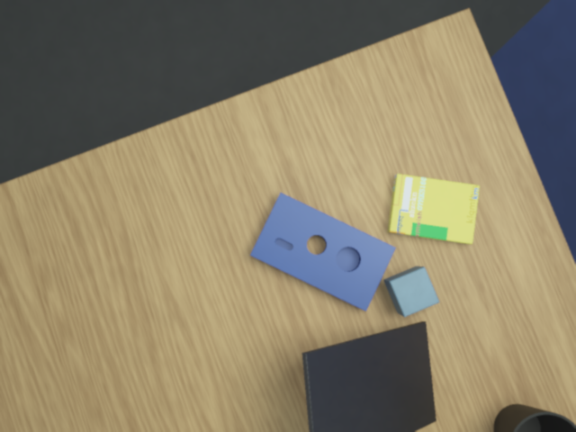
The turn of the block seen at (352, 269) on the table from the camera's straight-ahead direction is 63 deg.
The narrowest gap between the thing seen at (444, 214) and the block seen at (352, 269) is 1.5 cm.
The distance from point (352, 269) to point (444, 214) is 13.9 cm.
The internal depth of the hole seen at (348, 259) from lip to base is 1.6 cm.
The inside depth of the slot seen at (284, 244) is 0.9 cm.
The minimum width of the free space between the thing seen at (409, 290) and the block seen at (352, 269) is 0.6 cm.
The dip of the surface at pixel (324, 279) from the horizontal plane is 0 deg.
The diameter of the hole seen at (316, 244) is 2.6 cm.
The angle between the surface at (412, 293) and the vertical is 90 deg.
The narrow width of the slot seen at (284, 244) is 1.0 cm.
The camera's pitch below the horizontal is 86 deg.
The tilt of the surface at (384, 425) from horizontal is 43 deg.
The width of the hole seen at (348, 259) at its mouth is 3.2 cm.
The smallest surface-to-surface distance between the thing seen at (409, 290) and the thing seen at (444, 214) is 3.8 cm.
